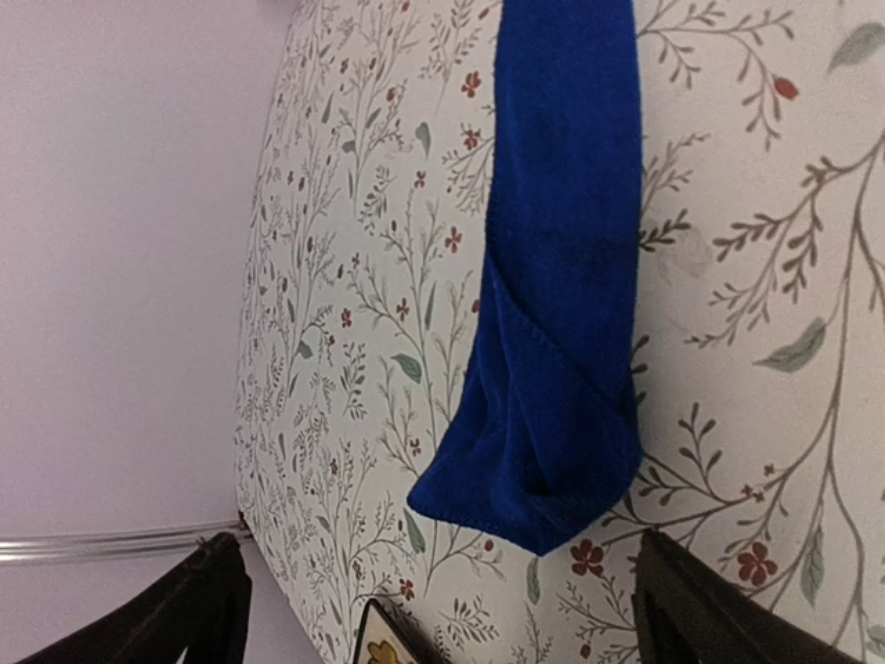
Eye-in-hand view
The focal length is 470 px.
Input: Looking at the gripper, is the cloth @ (539,453) off to its left or its right?
Output: Right, no doubt.
Input: Depth estimate for the cloth @ (539,453), please. Give it in cm.
Output: Maybe 17.9 cm.
